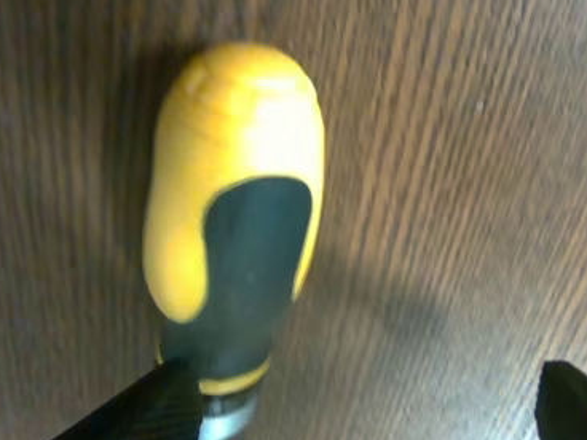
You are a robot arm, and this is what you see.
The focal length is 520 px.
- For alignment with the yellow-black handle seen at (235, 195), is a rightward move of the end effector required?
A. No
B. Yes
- A. No
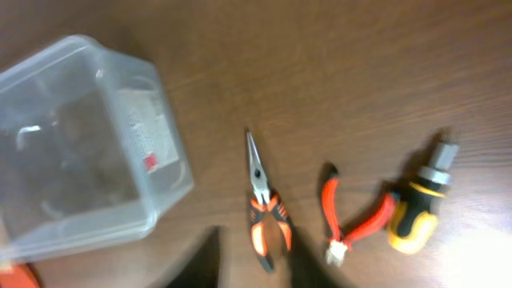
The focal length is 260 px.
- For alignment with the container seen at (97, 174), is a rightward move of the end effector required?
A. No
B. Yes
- A. No
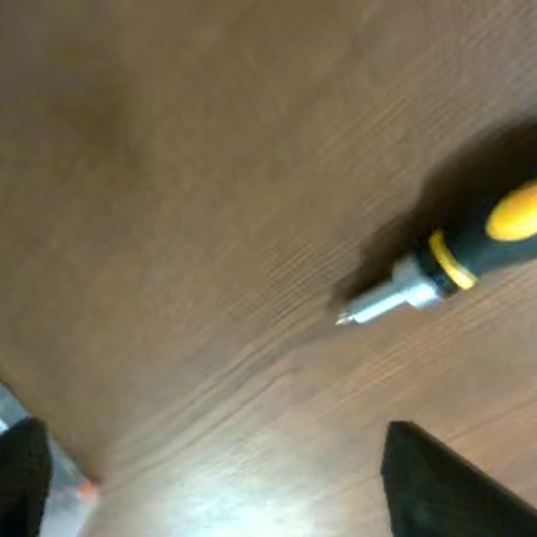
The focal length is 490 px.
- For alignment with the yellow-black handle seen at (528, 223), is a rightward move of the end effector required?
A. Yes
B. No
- A. Yes
